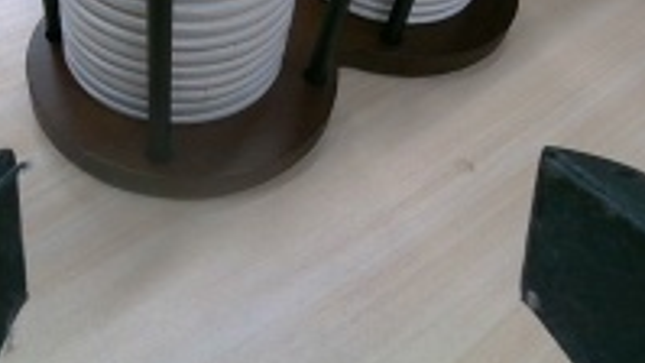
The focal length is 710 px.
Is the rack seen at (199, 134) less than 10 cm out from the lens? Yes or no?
No

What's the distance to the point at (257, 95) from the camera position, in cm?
Measured from the camera, the point at (257, 95) is 23.0 cm away.

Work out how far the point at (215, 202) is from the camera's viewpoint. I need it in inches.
From the lens, the point at (215, 202) is about 8.6 in away.

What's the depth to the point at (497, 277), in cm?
The point at (497, 277) appears at a camera distance of 22.4 cm.

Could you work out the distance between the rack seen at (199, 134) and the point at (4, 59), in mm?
The Euclidean distance from the rack seen at (199, 134) to the point at (4, 59) measures 82 mm.

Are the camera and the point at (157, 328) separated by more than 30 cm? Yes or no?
No

